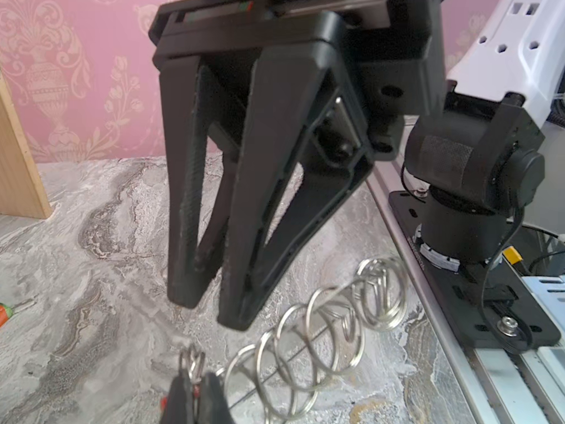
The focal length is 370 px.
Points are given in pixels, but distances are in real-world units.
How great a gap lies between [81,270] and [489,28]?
0.440m

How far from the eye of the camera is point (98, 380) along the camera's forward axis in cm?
29.7

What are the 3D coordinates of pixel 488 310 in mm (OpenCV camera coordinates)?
(160, 73, 360)

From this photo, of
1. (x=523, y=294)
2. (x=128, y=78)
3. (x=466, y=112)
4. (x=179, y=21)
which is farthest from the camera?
(x=128, y=78)

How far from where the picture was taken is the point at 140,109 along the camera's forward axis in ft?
2.076

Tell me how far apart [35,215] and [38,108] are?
10.27 inches

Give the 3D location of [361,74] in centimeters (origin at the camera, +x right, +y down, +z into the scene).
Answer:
(2.5, -4.3, 13.0)

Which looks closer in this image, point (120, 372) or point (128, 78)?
point (120, 372)

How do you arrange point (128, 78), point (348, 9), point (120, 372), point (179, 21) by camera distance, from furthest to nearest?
1. point (128, 78)
2. point (120, 372)
3. point (179, 21)
4. point (348, 9)

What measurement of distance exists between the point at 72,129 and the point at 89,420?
0.533m

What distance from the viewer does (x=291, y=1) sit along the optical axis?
0.390ft

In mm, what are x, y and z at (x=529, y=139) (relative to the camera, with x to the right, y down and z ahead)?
(176, -52, 322)

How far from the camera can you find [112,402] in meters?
0.285

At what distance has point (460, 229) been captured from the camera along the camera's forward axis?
0.371 meters

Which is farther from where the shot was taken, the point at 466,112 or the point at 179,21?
the point at 466,112

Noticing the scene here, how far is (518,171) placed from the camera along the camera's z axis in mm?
314

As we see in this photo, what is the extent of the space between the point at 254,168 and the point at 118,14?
583mm

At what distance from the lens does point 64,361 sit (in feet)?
1.008

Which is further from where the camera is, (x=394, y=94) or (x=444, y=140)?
(x=444, y=140)

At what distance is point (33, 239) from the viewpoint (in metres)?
0.434

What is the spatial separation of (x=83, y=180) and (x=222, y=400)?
0.566 metres

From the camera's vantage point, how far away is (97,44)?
1.858ft
